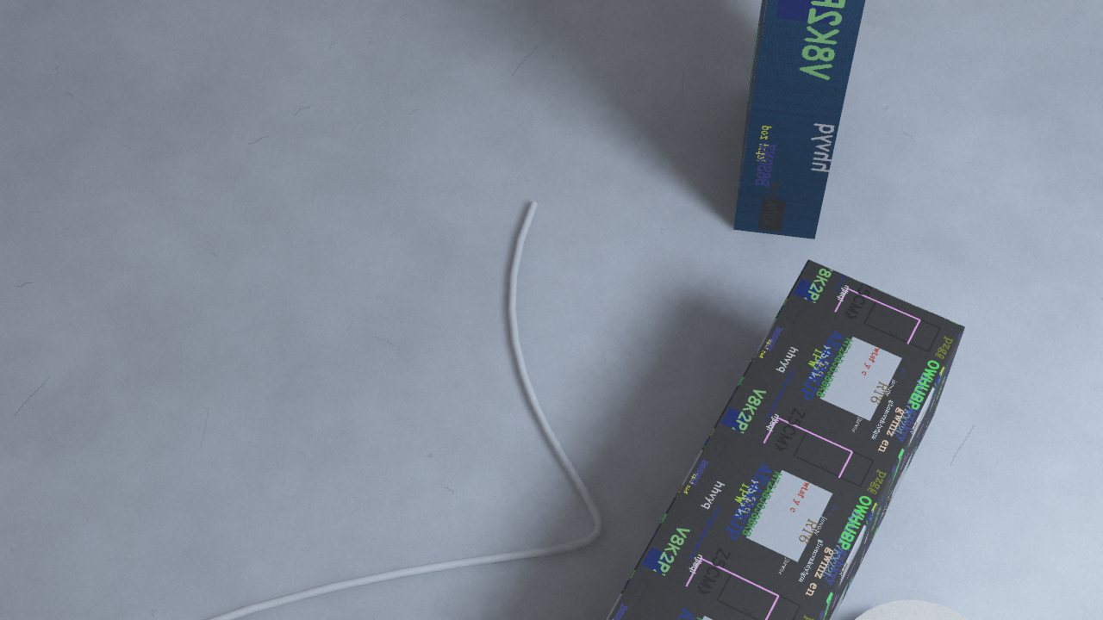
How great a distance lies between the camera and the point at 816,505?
26.67 inches

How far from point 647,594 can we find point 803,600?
5.4cm

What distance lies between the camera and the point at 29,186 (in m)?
0.837

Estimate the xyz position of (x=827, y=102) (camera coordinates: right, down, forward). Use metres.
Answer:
(0.108, -0.081, 0.744)

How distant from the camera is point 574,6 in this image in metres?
0.894

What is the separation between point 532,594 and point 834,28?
244mm

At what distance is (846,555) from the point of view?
0.667 metres

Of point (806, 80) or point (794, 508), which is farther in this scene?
point (806, 80)

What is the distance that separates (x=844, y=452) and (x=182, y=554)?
0.260 m

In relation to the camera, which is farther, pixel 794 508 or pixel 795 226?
pixel 795 226

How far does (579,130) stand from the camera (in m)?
0.855

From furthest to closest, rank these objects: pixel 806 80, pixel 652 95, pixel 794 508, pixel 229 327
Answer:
pixel 652 95
pixel 229 327
pixel 806 80
pixel 794 508

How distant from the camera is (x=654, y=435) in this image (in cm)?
77.2

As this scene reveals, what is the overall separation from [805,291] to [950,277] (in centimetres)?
11.4

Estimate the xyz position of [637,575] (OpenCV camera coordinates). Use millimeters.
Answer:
(30, 93, 663)

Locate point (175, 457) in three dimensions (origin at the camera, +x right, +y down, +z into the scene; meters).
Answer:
(-0.151, 0.059, 0.765)

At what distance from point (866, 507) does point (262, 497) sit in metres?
0.240

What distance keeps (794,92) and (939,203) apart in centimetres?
12.5

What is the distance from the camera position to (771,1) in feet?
2.298

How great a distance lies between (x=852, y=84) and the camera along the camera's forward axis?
2.853ft

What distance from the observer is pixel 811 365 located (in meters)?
0.709

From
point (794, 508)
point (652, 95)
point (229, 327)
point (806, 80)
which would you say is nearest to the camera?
point (794, 508)

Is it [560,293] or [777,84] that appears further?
[560,293]
